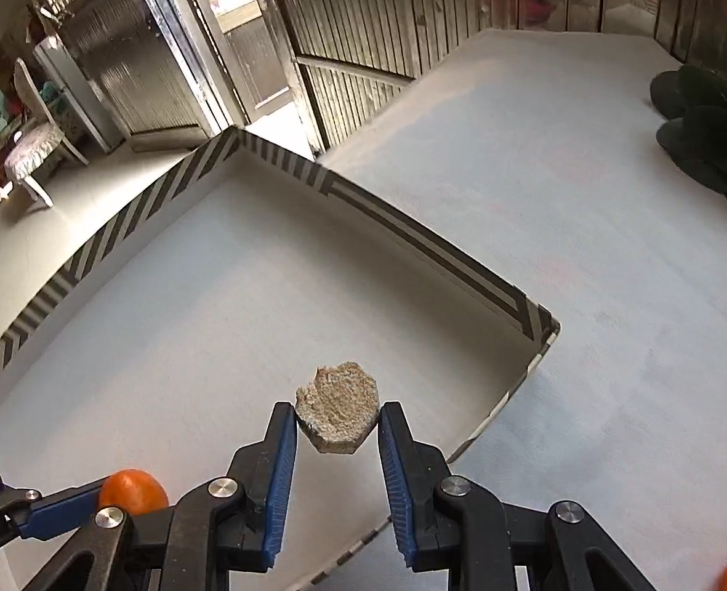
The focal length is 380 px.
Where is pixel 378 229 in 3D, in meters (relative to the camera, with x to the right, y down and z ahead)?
(0.007, -0.031, 0.177)

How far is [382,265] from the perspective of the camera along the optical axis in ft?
0.597

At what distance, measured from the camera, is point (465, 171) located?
0.217 meters

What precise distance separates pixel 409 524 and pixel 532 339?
9.7 cm

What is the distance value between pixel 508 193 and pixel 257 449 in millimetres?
187

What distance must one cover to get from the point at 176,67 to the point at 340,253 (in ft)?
5.595

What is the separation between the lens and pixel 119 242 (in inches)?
8.40

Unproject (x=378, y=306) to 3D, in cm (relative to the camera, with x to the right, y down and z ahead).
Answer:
(0.7, 0.5, 17.4)

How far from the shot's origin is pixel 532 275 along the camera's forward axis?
0.173 meters

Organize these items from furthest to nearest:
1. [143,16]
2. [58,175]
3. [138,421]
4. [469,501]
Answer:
[58,175]
[143,16]
[138,421]
[469,501]

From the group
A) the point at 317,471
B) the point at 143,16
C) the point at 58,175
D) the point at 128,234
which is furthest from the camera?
the point at 58,175

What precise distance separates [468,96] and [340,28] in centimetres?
62.3

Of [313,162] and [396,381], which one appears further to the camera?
[313,162]

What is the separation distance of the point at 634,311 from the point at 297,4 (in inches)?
36.72

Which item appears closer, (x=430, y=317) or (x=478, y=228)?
(x=430, y=317)

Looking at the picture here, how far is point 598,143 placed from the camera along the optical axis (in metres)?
0.218

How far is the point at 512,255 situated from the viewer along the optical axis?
18.0 centimetres

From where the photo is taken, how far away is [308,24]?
74.2cm

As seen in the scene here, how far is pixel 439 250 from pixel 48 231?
100.52 inches

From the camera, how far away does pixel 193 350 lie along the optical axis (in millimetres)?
177

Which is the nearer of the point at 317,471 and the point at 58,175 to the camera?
the point at 317,471

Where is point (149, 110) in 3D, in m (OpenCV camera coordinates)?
(-1.122, -1.029, 1.641)

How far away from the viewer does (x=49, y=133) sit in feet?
5.651
